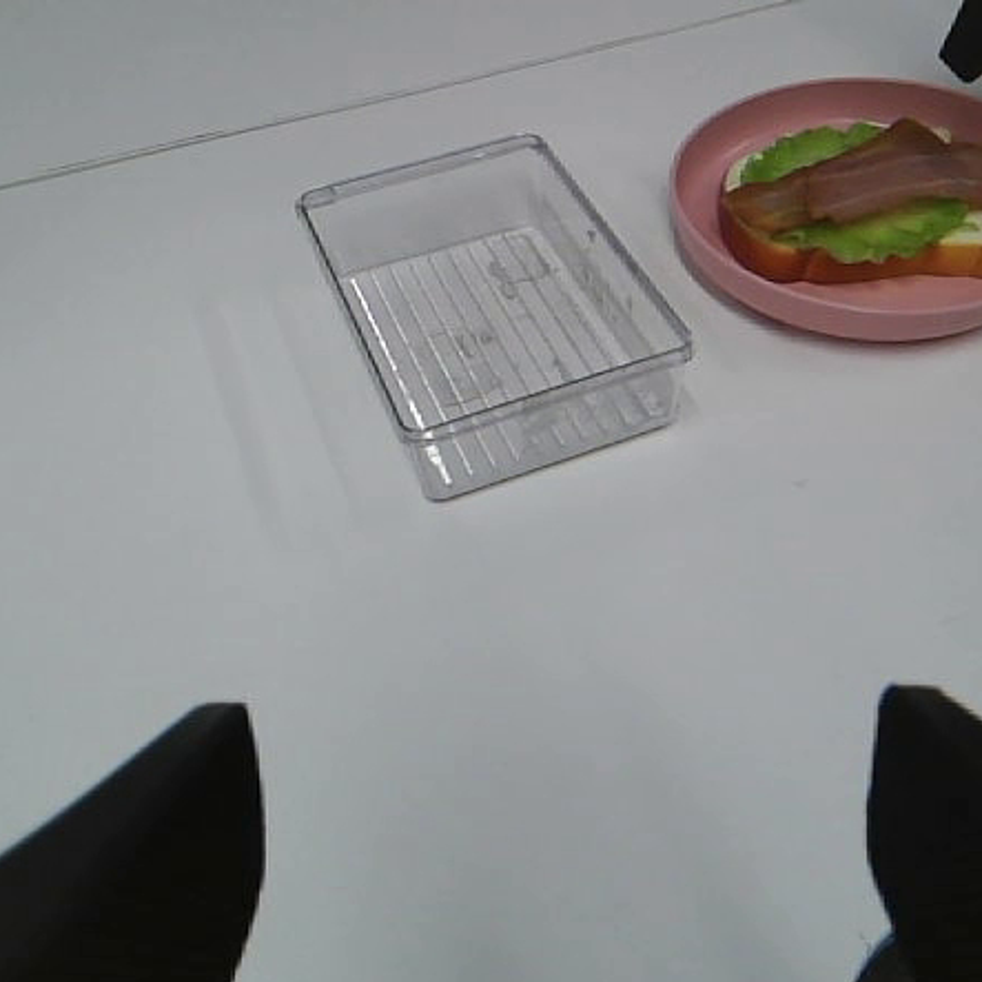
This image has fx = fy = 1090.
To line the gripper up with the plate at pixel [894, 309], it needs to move 6 inches to the right.
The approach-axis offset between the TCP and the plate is 16 inches.
